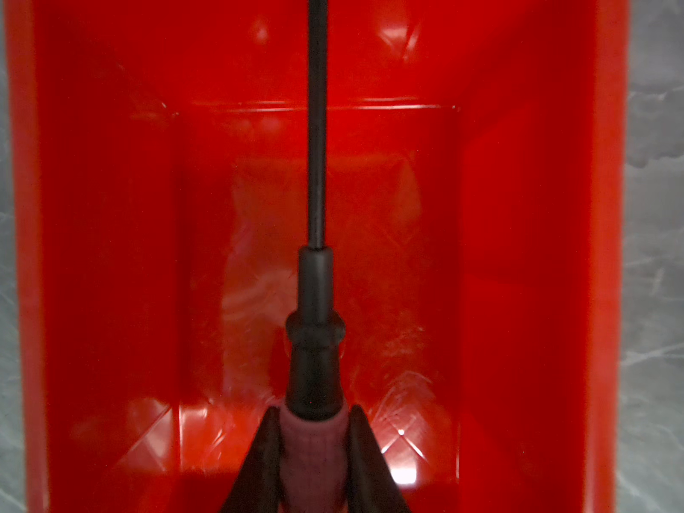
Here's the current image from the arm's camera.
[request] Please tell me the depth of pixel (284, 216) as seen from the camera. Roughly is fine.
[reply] Approximately 0.12 m.
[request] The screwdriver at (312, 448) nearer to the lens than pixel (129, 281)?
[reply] yep
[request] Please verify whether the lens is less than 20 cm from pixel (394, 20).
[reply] yep
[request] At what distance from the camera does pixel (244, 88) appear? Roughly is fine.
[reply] Its depth is about 0.11 m.
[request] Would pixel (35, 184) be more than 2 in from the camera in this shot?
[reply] yep
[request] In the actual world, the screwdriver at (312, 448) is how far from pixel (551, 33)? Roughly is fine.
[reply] 0.11 m
